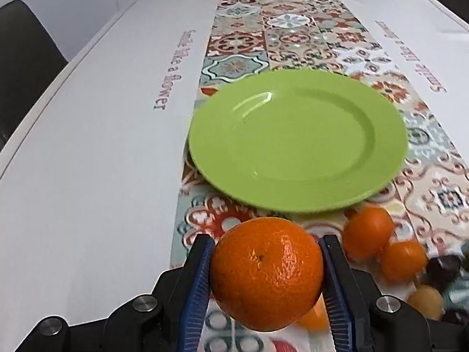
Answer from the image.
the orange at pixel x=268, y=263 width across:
3.5 centimeters
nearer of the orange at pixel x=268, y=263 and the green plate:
the orange
